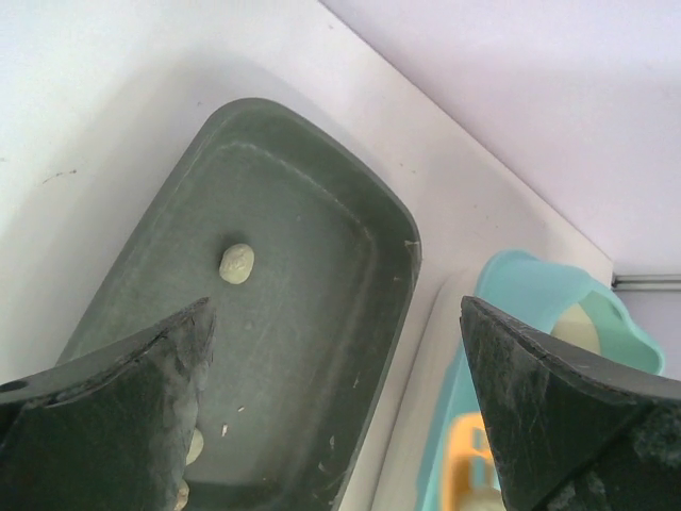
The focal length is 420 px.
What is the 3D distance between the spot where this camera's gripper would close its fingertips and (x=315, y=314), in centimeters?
28.5

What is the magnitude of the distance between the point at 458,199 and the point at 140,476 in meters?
0.543

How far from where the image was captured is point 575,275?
428mm

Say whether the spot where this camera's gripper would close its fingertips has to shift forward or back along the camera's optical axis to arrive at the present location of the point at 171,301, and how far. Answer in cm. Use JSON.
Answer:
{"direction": "forward", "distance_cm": 19.7}

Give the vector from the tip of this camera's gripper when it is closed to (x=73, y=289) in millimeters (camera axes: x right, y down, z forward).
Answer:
(-200, 6, 158)

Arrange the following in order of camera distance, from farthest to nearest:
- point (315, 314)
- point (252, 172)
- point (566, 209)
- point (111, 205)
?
point (566, 209) → point (315, 314) → point (252, 172) → point (111, 205)

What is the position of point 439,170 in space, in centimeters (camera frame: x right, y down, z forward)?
(13.0, -11.5, 56.0)

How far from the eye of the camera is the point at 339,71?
47.0 centimetres

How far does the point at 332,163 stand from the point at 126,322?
228 millimetres

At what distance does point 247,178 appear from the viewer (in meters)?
0.393

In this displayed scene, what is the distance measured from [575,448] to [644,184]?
0.676 m

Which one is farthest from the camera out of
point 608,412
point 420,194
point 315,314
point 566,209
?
point 566,209

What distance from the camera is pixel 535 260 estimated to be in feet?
1.581

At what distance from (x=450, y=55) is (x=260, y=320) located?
0.377m

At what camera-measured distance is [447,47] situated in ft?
1.575

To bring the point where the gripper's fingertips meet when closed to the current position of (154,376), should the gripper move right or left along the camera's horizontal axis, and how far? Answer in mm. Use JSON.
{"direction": "left", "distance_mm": 44}

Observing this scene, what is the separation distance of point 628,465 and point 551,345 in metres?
0.035

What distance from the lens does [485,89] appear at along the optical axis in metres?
0.525

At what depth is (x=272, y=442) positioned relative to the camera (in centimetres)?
39.1

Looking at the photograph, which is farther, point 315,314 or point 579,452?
point 315,314

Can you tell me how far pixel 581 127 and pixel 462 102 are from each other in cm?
15.6

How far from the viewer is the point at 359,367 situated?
0.423m

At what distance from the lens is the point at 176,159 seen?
358 millimetres

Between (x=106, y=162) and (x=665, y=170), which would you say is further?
(x=665, y=170)

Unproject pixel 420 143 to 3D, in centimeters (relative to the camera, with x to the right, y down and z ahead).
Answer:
(10.1, -14.8, 54.2)

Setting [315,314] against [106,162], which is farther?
[315,314]

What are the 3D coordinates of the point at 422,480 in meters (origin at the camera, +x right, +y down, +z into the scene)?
(0.075, 0.212, 0.389)
